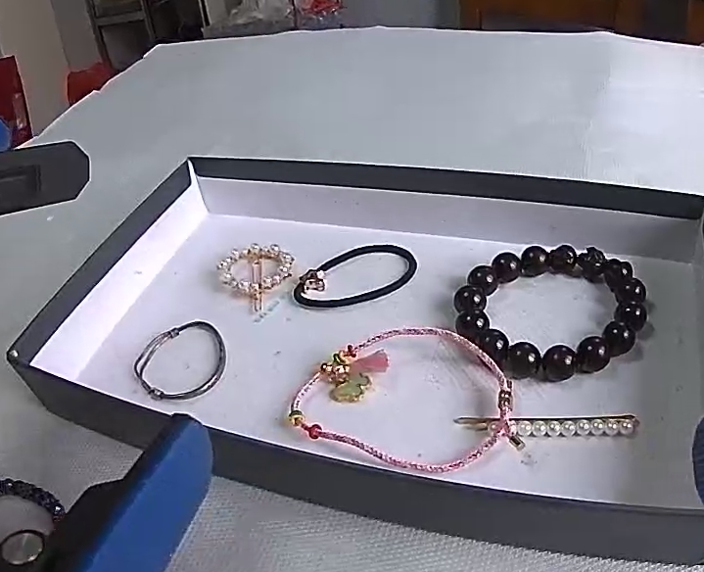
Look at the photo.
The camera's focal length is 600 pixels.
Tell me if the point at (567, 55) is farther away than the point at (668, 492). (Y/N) Y
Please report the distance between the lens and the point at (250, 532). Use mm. around 212 mm
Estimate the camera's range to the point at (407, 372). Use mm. around 255 mm
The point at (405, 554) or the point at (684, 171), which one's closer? the point at (405, 554)
